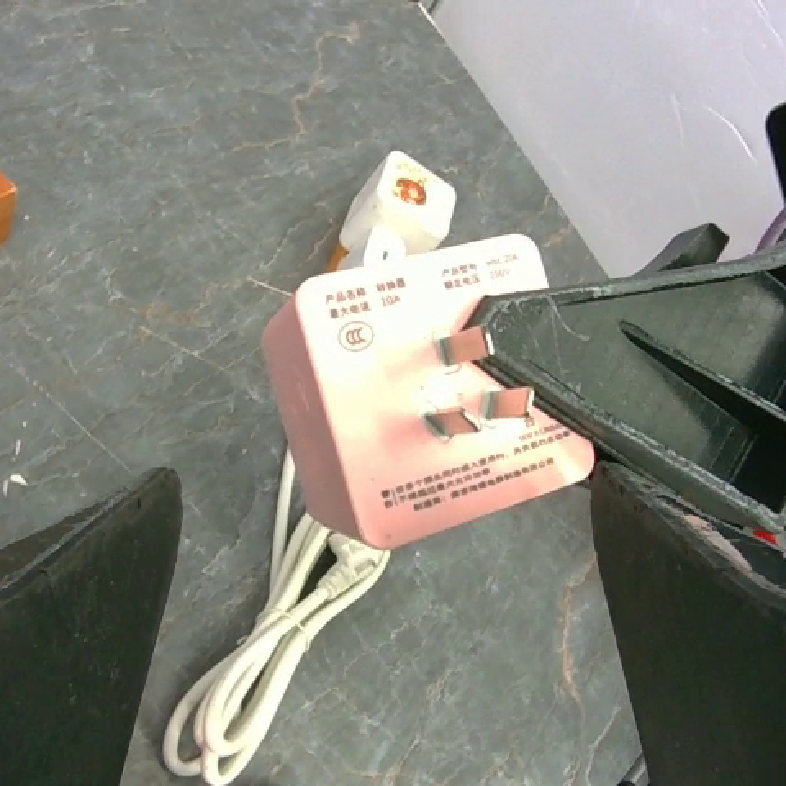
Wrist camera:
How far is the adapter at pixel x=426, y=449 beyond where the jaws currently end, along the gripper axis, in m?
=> 0.007
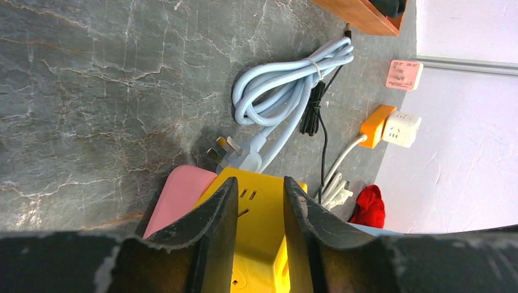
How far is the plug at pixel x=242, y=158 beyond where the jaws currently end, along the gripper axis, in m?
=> 0.040
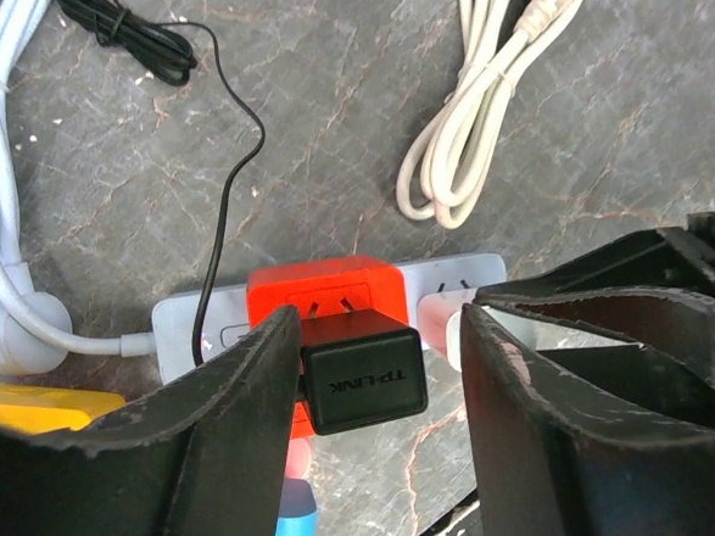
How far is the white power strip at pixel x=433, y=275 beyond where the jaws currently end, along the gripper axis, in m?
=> 0.079
